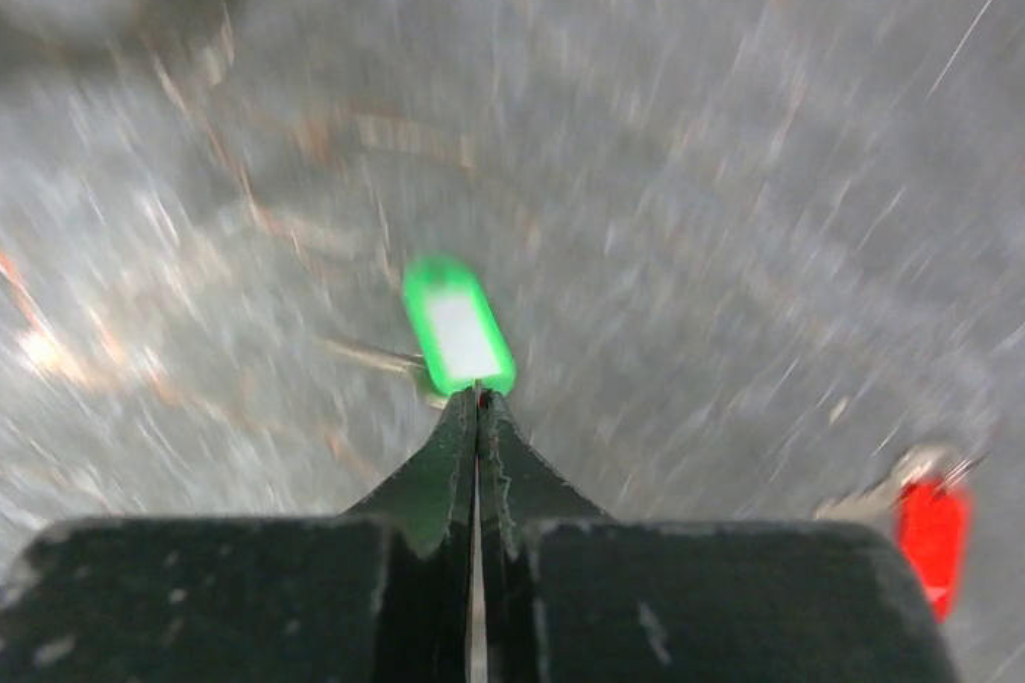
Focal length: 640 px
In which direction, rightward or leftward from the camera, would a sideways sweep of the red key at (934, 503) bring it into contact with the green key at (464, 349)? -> leftward
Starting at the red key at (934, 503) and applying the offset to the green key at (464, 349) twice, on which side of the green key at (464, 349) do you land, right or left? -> left
